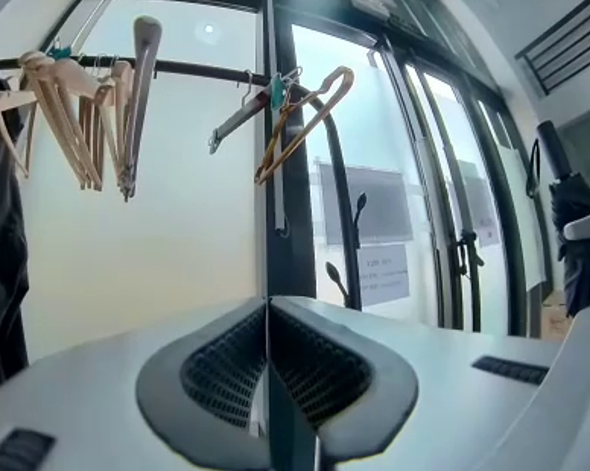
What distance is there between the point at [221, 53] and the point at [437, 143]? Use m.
Looks like 1.169 meters.
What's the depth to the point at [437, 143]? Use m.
Close to 1.074 meters.
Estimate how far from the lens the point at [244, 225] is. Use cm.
Looks like 69.3 centimeters.
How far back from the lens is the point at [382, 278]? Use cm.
Roughly 85.2 centimeters.
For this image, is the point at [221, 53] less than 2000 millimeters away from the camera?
yes
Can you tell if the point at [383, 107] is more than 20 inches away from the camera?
yes
